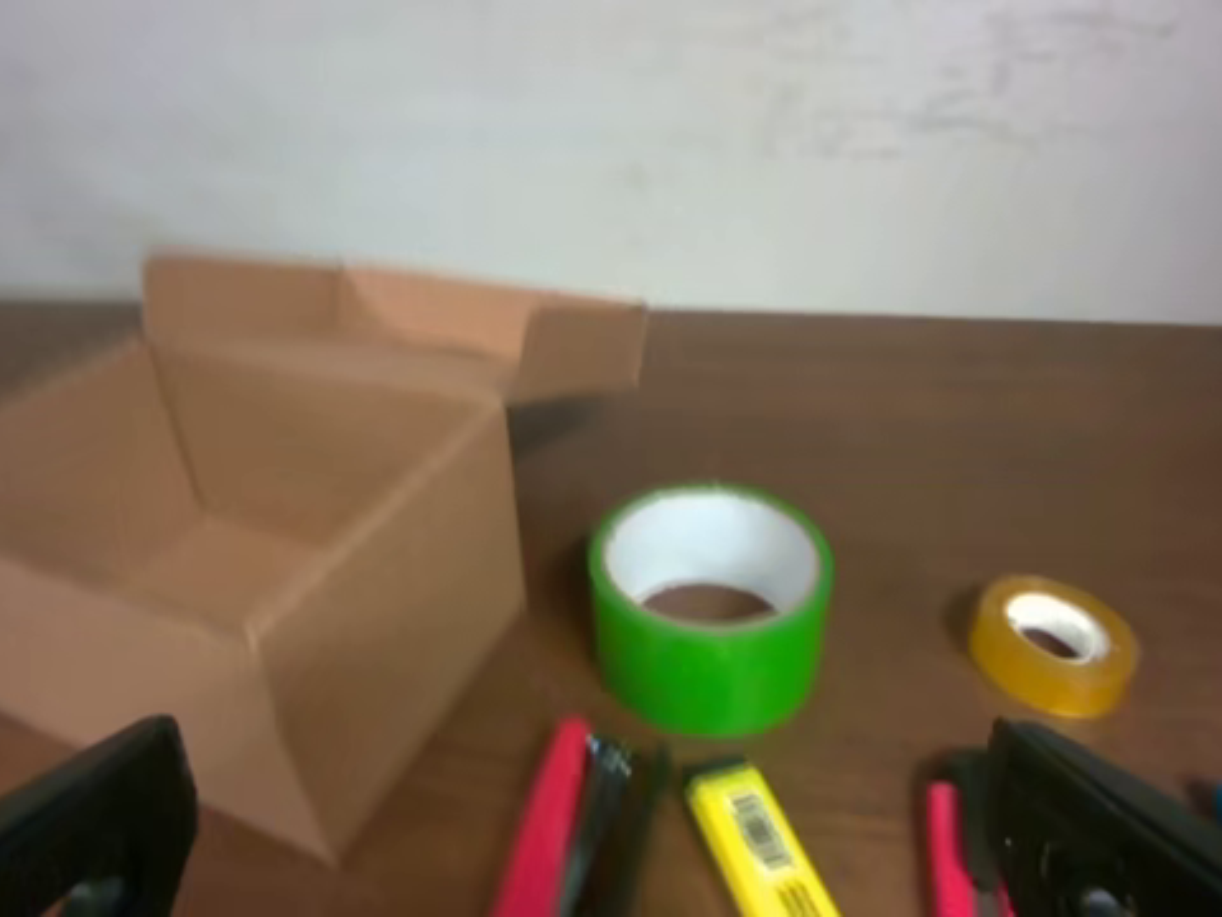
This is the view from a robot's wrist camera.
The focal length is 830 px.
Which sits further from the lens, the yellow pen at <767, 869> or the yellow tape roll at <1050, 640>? The yellow tape roll.
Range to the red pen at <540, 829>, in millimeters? Approximately 249 mm.
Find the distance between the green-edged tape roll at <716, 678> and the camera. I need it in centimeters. Approximately 28.0 cm.
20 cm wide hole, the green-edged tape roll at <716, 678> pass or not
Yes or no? Yes.
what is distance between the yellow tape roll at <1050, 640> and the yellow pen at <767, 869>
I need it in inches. Approximately 6.3 in.
